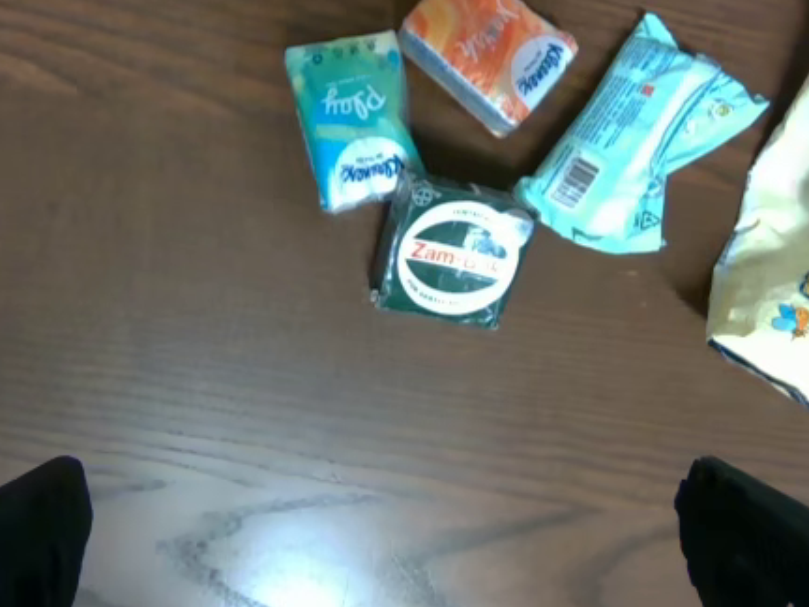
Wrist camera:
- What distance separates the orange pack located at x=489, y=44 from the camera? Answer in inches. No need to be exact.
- 11 inches
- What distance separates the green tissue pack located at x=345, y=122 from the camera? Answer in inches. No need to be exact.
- 11 inches
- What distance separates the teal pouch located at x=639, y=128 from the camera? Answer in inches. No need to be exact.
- 11 inches
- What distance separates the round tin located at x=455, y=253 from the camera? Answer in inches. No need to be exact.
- 11 inches
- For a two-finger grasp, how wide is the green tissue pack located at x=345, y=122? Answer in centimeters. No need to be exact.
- 5 centimeters
